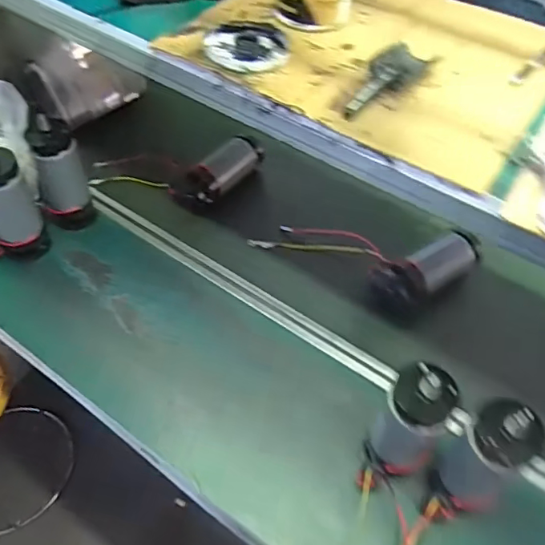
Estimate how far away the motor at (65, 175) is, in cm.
96.5
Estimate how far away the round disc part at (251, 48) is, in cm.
72.9
